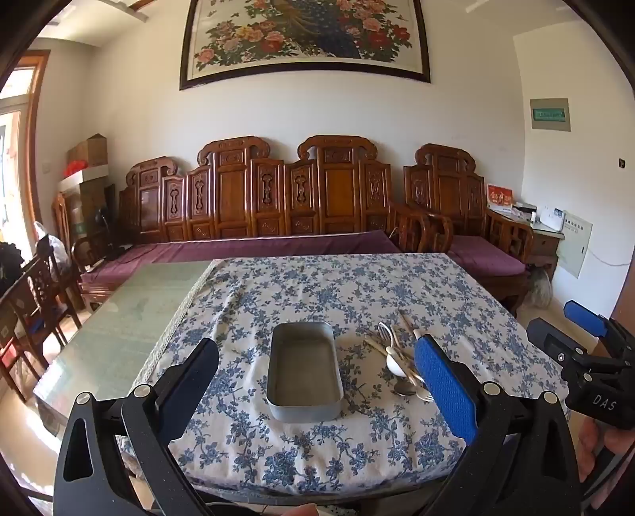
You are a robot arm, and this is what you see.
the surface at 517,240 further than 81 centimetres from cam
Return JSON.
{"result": true}

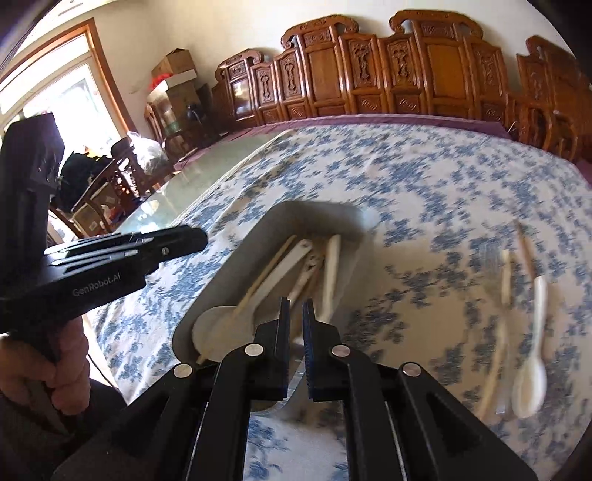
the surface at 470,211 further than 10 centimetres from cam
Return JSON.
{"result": true}

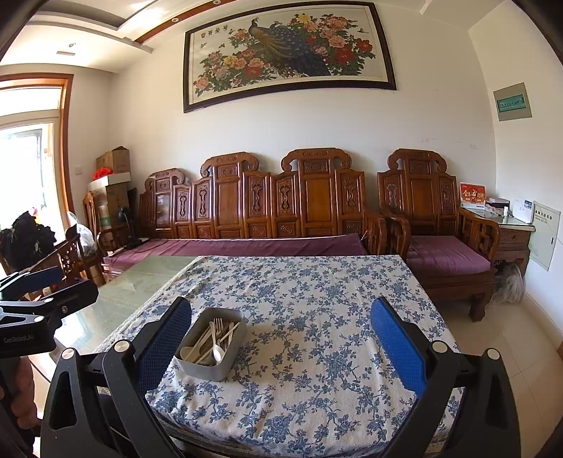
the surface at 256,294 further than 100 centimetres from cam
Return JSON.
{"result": false}

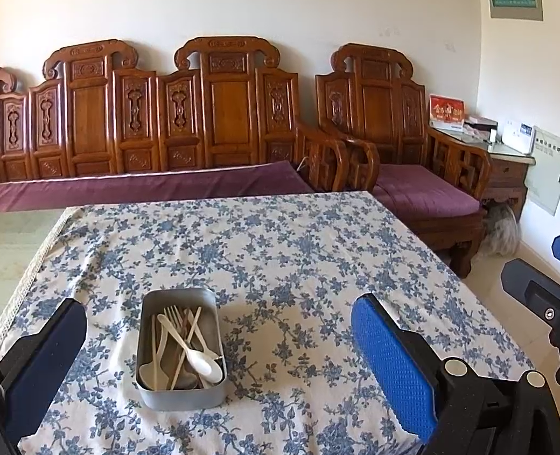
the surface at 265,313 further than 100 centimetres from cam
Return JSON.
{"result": false}

